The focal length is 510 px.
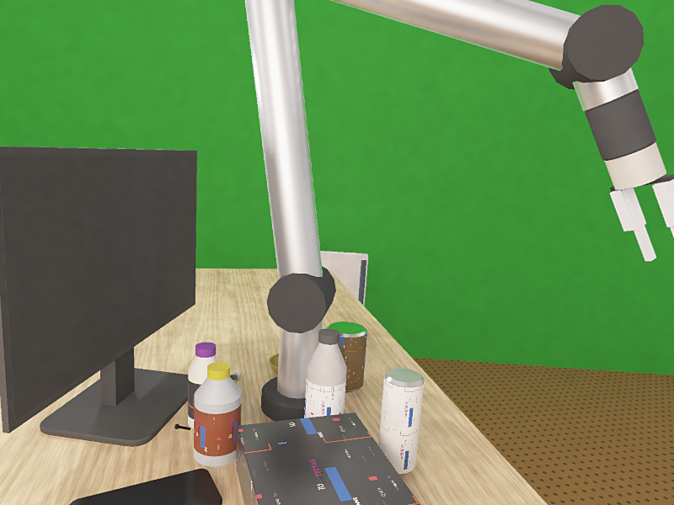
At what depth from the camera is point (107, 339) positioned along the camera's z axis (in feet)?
2.424

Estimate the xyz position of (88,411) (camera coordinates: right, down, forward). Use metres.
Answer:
(-0.377, 0.242, 0.777)

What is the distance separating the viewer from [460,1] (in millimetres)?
669

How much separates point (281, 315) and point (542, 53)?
0.512 metres

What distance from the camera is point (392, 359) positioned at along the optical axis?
107.4 centimetres

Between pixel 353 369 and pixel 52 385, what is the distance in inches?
18.51

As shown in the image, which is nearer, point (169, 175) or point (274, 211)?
point (274, 211)

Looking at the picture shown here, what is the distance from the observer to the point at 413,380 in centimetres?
66.9

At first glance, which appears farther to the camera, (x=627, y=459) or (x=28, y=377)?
(x=627, y=459)

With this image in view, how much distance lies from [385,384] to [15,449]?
50.5 cm

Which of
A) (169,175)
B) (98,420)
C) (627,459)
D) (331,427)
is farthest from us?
(627,459)

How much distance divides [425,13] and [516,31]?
0.396 feet

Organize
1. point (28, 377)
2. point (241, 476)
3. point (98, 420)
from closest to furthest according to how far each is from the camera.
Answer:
point (28, 377) < point (241, 476) < point (98, 420)

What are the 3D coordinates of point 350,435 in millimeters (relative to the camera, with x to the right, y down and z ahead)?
(18, 237, 665)

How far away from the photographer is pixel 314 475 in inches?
22.82

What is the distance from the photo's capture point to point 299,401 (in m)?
0.799

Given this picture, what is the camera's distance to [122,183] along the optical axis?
2.432ft

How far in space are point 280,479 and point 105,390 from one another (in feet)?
1.229

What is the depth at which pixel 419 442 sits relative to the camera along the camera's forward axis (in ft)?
2.533

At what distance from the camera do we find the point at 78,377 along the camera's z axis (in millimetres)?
679

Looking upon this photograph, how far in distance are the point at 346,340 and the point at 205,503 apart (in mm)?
366

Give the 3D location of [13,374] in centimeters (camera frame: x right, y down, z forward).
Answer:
(-35.4, 13.4, 56.2)
